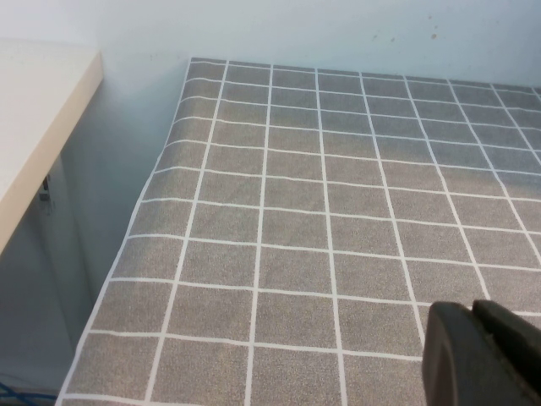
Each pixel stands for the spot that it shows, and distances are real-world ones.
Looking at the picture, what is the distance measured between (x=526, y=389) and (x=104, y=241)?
2.631 feet

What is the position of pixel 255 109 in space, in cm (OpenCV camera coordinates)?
(-1.3, -10.6, 53.6)

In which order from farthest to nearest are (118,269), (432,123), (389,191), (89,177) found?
(89,177) > (432,123) > (389,191) > (118,269)

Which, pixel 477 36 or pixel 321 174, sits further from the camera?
pixel 477 36

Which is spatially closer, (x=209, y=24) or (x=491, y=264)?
(x=491, y=264)

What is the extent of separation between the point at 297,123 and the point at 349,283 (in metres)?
0.223

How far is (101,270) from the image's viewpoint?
86.1cm

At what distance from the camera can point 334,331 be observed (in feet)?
1.029

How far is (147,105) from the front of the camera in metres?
0.665

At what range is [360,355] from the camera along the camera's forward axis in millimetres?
301

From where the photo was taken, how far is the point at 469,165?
483mm

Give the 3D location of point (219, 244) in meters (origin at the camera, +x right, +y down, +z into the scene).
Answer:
(-0.035, 0.025, 0.366)

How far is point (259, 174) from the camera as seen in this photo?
0.442 meters

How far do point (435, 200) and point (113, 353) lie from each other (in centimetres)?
28.4

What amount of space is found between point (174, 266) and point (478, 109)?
410 mm

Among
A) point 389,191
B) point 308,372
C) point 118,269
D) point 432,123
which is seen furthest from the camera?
point 432,123

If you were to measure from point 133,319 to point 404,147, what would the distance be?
0.314 meters

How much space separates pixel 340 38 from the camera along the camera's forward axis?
610 mm

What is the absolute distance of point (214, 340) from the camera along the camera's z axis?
0.300 m

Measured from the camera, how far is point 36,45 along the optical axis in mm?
619

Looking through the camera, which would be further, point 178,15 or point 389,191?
point 178,15

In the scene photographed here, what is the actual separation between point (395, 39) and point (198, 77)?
0.780ft

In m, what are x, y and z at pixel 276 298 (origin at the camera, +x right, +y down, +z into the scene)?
(0.006, 0.057, 0.331)
